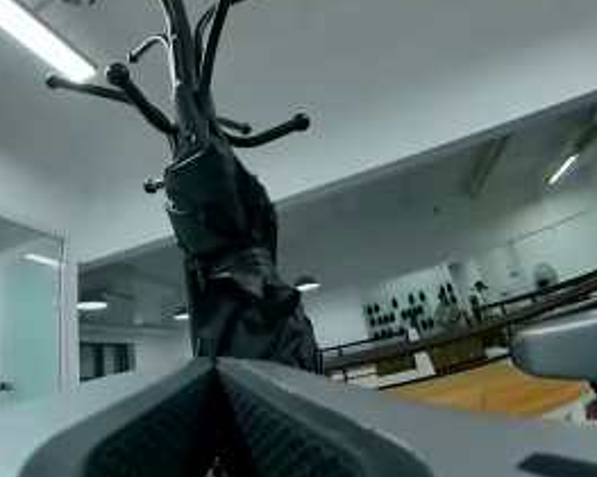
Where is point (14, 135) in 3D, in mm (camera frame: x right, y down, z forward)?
(-2695, -955, 2462)

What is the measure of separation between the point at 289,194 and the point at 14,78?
105.81 inches

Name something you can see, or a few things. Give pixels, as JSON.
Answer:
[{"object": "umbrella", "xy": [232, 253]}]

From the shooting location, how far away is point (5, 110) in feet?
7.79

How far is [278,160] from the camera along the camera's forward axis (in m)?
2.80

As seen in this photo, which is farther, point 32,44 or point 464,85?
point 464,85

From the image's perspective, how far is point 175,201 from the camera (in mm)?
344

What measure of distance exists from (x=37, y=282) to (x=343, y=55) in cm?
366.6

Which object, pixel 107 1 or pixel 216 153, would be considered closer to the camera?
pixel 216 153

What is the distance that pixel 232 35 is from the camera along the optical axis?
285.8 cm

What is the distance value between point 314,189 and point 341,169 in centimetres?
26.5

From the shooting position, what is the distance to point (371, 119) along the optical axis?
2761mm

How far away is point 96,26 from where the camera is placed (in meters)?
2.28

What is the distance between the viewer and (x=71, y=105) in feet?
8.90

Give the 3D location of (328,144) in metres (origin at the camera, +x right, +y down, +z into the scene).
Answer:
(0.256, -0.760, 2.758)

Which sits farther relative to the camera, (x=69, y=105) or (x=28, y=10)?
(x=69, y=105)

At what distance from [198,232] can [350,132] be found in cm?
261.7

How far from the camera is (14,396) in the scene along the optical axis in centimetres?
233.5
